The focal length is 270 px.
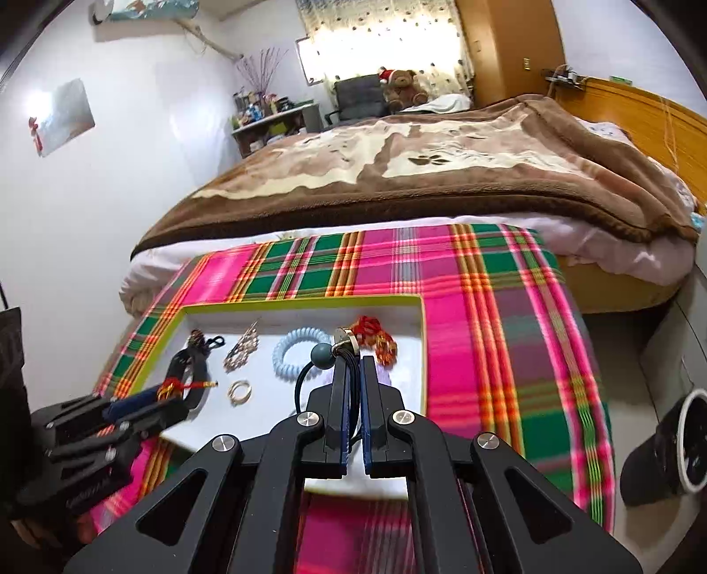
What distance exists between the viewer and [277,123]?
2.066 meters

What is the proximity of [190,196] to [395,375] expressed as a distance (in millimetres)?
980

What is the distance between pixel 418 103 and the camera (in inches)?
71.28

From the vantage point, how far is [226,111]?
1.833 meters

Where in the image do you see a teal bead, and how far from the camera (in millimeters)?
(321, 355), 128 millimeters

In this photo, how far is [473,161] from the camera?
663mm

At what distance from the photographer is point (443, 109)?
5.407ft

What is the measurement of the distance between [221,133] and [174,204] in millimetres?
875

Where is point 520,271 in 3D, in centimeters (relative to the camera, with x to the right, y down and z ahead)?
(17.2, -2.5, 23.9)

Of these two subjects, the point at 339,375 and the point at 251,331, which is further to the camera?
the point at 251,331

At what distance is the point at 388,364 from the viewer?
20.5 cm

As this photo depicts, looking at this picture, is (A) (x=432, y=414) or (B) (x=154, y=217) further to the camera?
(B) (x=154, y=217)

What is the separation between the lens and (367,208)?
46.3 centimetres

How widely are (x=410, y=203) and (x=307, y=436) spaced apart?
0.436 metres

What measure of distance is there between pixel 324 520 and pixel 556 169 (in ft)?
2.977

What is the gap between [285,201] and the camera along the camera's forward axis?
542mm

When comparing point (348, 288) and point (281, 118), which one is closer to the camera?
point (348, 288)

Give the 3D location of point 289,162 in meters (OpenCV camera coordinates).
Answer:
(-0.245, -0.530, 0.967)
